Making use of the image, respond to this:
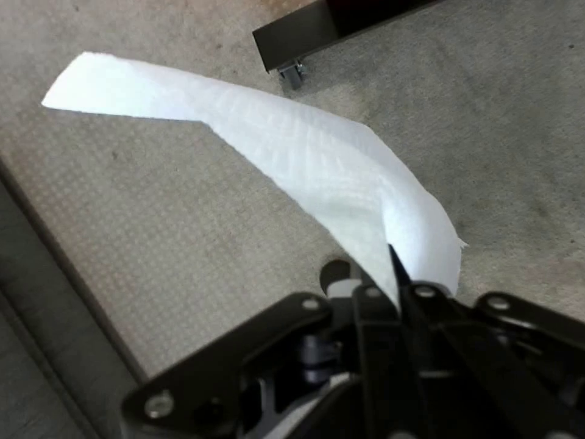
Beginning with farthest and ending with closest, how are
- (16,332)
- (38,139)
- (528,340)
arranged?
(38,139), (16,332), (528,340)

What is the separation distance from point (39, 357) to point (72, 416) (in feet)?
0.362

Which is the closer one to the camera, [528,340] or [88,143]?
[528,340]

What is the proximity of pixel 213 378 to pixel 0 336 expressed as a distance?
720mm

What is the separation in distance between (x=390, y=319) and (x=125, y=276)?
0.953 meters

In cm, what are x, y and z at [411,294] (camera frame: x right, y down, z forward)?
(3.4, 2.1, 12.7)

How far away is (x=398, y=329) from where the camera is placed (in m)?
0.102

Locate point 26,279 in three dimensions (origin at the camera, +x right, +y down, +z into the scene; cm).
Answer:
(-49.2, 11.1, 82.9)

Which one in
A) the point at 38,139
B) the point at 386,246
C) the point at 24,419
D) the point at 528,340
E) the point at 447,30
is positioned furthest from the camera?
the point at 38,139

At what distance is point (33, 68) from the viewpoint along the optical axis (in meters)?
0.903

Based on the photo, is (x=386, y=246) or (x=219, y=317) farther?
(x=219, y=317)

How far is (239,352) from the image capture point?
0.328 ft

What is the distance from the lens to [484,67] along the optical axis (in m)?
0.861

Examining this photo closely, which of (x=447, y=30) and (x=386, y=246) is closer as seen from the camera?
(x=386, y=246)

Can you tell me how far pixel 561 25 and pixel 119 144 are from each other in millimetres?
891

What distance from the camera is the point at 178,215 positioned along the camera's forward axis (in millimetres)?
945

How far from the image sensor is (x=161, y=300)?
981 millimetres

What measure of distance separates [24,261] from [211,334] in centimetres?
39.8

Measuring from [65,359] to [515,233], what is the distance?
0.900 meters

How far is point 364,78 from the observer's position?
34.62 inches

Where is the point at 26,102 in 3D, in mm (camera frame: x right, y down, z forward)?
(-541, -239, 915)

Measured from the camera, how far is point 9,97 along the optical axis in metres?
0.916

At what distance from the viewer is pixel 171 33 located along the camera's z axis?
2.868 ft
